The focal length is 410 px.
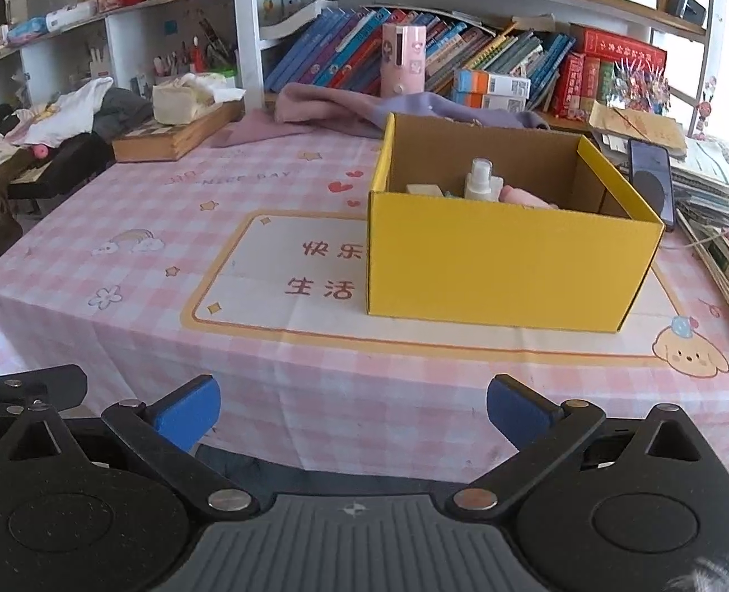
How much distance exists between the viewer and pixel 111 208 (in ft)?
1.712

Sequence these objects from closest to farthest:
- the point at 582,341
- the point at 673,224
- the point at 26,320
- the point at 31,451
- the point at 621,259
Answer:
1. the point at 31,451
2. the point at 621,259
3. the point at 582,341
4. the point at 26,320
5. the point at 673,224

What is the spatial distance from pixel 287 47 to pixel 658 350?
91.3 centimetres

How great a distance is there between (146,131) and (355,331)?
23.49 inches

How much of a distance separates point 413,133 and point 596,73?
596 mm

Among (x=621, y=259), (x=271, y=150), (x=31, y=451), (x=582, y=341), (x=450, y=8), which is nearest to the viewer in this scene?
(x=31, y=451)

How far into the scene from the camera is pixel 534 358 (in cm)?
32.8

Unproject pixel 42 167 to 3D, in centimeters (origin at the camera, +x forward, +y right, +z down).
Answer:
(65.7, -67.6, -26.5)

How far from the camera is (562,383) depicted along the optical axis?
30.7 centimetres

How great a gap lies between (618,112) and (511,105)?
0.713 ft

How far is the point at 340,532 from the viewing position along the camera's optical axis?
5.2 cm

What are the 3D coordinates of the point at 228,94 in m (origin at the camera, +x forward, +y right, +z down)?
(0.643, -0.236, -0.351)

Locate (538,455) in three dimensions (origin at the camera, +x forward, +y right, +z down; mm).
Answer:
(68, 32, 29)

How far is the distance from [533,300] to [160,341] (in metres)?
0.325

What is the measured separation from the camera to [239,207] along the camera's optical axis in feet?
1.687

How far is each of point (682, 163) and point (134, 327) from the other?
0.791 meters

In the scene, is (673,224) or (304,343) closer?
(304,343)

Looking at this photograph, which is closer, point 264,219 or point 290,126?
point 264,219

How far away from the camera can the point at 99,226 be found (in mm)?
488

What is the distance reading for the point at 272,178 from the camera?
0.577 meters

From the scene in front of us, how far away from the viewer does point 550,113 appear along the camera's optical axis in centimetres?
77.5

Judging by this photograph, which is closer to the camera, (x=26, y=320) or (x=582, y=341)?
(x=582, y=341)

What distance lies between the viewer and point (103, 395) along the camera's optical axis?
0.442 m
